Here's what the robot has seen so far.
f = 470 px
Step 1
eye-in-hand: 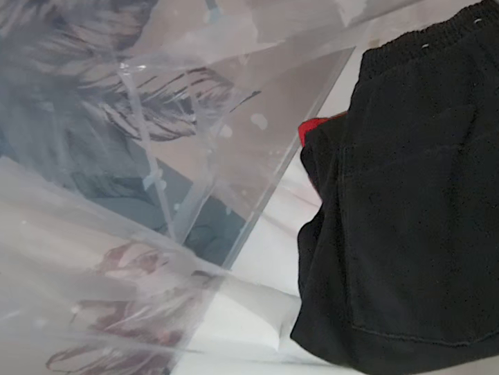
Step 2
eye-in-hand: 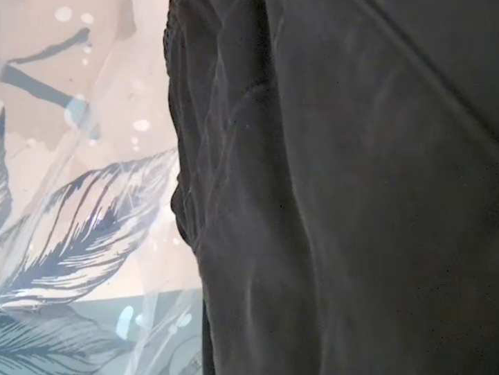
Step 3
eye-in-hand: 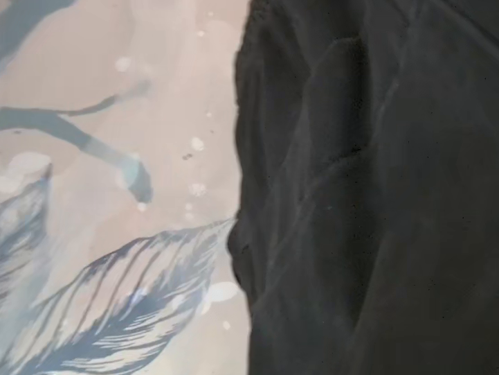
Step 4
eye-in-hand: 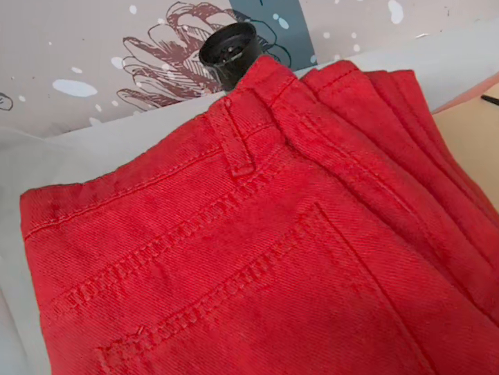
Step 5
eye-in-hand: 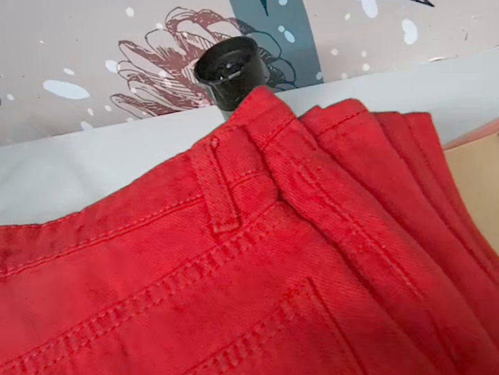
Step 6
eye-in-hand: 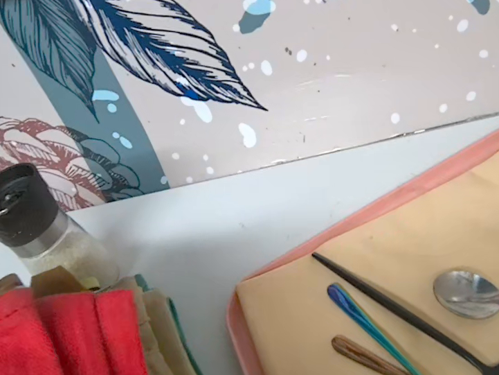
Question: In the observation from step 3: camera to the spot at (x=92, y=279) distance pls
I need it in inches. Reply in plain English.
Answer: The estimated depth of the spot at (x=92, y=279) from the camera is 15.7 inches.

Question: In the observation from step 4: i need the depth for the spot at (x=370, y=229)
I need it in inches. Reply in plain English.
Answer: Along the camera's viewing axis, the spot at (x=370, y=229) is 8.2 inches out.

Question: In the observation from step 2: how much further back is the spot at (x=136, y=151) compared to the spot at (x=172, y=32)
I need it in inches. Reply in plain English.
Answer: Seen from the camera, the spot at (x=136, y=151) lies further off than the spot at (x=172, y=32) by about 9.4 inches.

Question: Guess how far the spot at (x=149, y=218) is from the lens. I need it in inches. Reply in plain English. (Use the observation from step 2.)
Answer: The range from the camera to the spot at (x=149, y=218) is 18.8 inches.

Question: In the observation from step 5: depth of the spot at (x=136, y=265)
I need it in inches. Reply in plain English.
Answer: The spot at (x=136, y=265) appears at a camera distance of 8.7 inches.

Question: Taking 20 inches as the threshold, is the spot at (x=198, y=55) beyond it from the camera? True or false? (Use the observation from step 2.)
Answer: false

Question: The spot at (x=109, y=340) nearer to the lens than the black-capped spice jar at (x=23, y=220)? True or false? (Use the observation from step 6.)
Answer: true

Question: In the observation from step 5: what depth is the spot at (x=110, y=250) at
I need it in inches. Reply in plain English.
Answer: Seen from the camera, the spot at (x=110, y=250) lies at a depth of 8.9 inches.

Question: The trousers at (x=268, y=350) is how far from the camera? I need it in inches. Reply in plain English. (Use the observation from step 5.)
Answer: From where the picture was taken, the trousers at (x=268, y=350) are about 7.3 inches away.

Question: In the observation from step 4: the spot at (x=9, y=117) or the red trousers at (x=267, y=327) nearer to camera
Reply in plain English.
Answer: Between the spot at (x=9, y=117) and the red trousers at (x=267, y=327), the one closer to the camera is the red trousers at (x=267, y=327).

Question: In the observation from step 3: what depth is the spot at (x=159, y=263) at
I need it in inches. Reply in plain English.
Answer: The spot at (x=159, y=263) sits 16.1 inches from the camera.

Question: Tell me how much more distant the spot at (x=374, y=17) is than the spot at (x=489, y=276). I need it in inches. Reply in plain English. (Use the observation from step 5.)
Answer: Measured from the camera, the spot at (x=374, y=17) sits behind the spot at (x=489, y=276) by 13.5 inches.

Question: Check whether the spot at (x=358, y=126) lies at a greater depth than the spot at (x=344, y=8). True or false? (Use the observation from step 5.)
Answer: false

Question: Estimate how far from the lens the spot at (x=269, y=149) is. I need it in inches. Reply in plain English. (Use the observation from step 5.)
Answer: As far as I can tell, the spot at (x=269, y=149) is 9.4 inches from the camera.

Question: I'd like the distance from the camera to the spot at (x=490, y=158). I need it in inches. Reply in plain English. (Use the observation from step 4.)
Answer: The spot at (x=490, y=158) appears at a camera distance of 16.0 inches.

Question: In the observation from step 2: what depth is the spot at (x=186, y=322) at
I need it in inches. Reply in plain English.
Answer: Seen from the camera, the spot at (x=186, y=322) lies at a depth of 18.8 inches.

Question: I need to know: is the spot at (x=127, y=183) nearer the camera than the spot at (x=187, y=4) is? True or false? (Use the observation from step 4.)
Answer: true

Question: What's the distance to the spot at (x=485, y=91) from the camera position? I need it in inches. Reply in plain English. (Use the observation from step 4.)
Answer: From the lens, the spot at (x=485, y=91) is about 17.8 inches away.

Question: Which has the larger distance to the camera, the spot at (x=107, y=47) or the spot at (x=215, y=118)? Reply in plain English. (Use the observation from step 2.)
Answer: Between the spot at (x=215, y=118) and the spot at (x=107, y=47), the one that lies farther from the camera is the spot at (x=107, y=47).

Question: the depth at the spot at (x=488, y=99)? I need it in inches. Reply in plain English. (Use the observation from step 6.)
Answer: The spot at (x=488, y=99) has a depth from the camera of 18.7 inches.

